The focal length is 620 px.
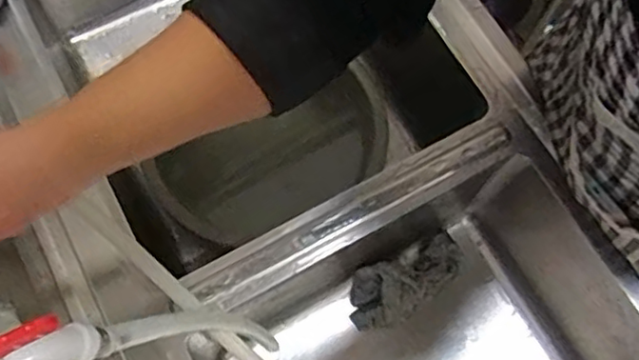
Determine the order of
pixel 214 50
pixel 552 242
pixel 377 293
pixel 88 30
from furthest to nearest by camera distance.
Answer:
pixel 88 30
pixel 377 293
pixel 552 242
pixel 214 50

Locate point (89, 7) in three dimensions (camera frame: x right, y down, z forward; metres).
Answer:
(-0.354, -0.266, 0.959)

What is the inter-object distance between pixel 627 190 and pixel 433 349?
441 millimetres

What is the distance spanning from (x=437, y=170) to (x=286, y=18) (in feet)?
1.056

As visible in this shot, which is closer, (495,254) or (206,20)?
(206,20)

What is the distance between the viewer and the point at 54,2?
3.048ft

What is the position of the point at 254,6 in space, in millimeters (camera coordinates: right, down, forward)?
(-41, -110, 393)

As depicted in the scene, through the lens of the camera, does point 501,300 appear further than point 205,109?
Yes

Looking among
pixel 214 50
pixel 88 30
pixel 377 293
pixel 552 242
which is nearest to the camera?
pixel 214 50

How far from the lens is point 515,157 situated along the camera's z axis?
677 millimetres

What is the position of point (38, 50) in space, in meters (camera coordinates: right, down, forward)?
(-0.338, -0.155, 0.748)

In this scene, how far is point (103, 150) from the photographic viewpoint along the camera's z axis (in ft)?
1.215

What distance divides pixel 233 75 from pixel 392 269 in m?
0.483

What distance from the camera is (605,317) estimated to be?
0.692 meters

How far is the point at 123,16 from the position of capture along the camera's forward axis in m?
0.991

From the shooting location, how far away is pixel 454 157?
26.44 inches

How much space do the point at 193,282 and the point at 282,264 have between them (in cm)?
9.1

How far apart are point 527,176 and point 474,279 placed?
226 millimetres

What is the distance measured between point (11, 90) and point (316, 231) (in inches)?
15.87

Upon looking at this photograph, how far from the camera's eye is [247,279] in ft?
2.056

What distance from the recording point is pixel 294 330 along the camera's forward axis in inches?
32.80

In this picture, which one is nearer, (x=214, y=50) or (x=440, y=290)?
(x=214, y=50)

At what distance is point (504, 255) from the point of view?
0.848 meters
